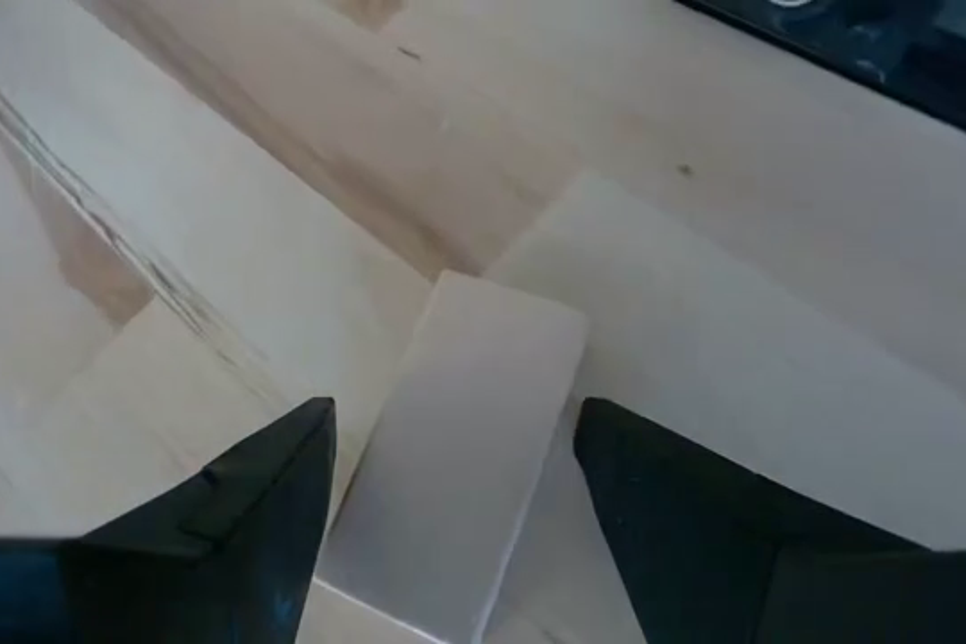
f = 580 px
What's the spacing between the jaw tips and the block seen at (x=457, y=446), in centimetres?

1.0

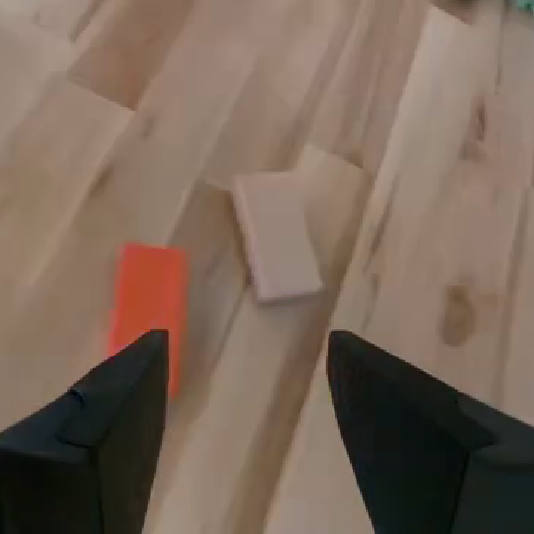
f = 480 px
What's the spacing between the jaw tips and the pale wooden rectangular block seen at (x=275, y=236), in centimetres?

12.3

